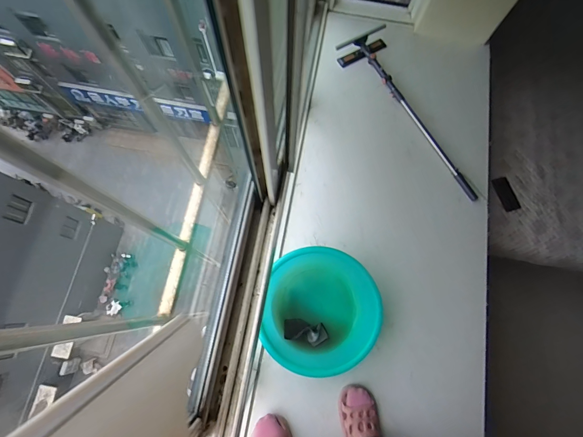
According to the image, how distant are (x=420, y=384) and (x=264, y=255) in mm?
815

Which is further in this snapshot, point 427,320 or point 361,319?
point 427,320

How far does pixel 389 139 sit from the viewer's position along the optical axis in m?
1.210

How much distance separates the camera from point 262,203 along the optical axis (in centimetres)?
63.5

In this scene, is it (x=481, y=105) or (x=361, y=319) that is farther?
(x=481, y=105)

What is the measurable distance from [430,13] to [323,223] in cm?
88.4

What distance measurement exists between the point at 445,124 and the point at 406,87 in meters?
0.257

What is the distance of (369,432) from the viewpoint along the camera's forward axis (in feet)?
2.924

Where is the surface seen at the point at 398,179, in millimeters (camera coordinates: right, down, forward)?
(423, -155, 1211)

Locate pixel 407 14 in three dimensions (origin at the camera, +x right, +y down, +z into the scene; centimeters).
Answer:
(47.1, -82.9, 124.2)

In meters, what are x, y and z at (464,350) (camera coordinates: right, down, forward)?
(0.575, 0.438, 1.016)

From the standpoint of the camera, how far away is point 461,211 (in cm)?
115.1

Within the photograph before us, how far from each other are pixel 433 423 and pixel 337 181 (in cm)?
88.3

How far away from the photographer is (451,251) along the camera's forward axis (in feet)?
3.839

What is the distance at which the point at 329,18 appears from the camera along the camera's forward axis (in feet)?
4.309

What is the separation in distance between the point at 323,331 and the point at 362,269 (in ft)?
0.849

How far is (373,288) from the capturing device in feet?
3.023

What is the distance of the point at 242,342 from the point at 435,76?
124.8 centimetres

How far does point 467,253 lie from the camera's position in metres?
1.134

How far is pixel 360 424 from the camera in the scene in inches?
35.76

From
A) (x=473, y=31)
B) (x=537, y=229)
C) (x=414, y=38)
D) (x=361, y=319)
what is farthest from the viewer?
(x=537, y=229)

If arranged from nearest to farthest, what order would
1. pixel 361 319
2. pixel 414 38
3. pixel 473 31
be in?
1. pixel 361 319
2. pixel 473 31
3. pixel 414 38

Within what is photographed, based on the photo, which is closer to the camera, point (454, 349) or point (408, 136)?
point (454, 349)
